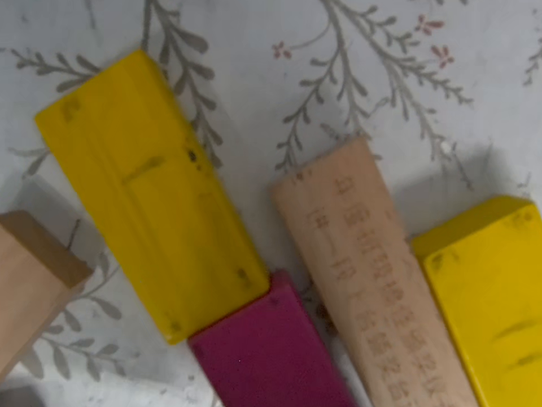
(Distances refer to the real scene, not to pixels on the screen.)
Please compute the straight-line distance between the point at 204,40 and the point at 68,306. A rough figure will do.

about 8 cm

depth from camera for the point at 216,388
A rough figure will do.

about 9 cm

quick q: the point at 341,269 under 4.1 cm from the cam? Yes or no?

no

